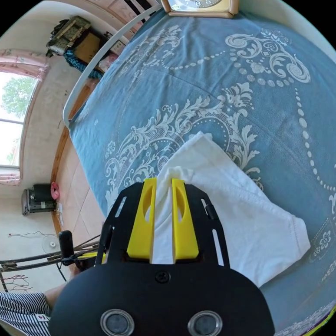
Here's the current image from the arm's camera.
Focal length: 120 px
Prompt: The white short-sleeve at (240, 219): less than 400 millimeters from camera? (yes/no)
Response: yes

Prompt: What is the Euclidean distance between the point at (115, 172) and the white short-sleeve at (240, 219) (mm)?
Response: Somewhere around 368 millimeters.

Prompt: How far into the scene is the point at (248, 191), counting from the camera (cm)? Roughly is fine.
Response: I'd estimate 19 centimeters.

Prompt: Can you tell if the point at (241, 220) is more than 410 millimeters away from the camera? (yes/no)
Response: no

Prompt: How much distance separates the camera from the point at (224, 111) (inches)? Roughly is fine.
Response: Approximately 9 inches.

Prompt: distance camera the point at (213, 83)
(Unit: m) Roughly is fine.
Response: The point at (213, 83) sits about 0.25 meters away.

